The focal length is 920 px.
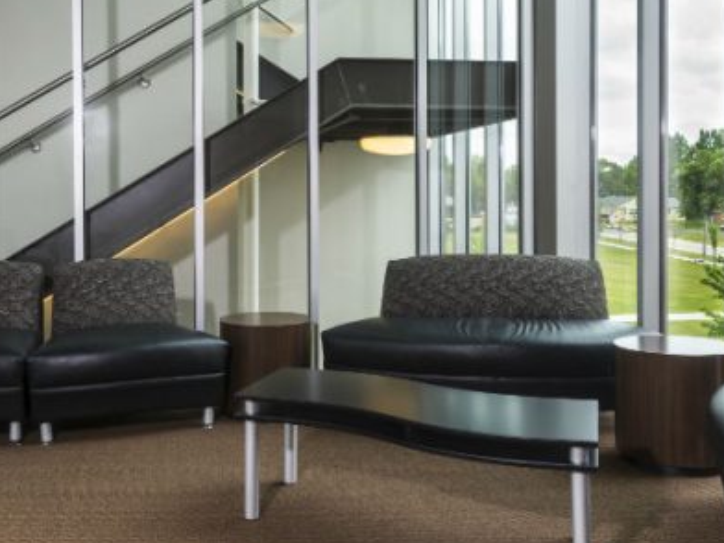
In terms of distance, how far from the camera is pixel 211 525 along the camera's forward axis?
331cm

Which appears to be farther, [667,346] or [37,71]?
[37,71]

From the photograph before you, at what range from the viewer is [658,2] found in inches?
199

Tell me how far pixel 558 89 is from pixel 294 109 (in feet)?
5.67

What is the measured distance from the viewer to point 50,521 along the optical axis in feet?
11.0

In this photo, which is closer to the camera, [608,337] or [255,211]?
[608,337]

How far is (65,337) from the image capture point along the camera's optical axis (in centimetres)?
474

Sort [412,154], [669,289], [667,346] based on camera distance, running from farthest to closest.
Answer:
[412,154], [669,289], [667,346]

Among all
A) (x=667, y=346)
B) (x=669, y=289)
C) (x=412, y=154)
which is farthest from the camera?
(x=412, y=154)

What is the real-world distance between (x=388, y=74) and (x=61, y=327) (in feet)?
8.50

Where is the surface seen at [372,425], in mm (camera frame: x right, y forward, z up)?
(34, 3165, -524)

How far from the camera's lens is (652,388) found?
3908 mm

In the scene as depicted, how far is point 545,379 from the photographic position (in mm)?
4632

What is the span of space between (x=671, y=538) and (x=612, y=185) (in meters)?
2.81

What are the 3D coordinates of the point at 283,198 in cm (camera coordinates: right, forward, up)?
(-51, 594, 47)

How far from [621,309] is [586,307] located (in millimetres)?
371

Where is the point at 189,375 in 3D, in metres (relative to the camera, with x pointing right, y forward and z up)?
(-0.87, 4.68, -0.53)

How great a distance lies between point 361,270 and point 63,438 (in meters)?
2.25

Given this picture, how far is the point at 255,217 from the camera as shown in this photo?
234 inches

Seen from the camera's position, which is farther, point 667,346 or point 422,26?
point 422,26

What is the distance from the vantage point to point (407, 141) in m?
6.06

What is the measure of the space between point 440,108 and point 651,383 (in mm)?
2768

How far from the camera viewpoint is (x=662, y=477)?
3887mm
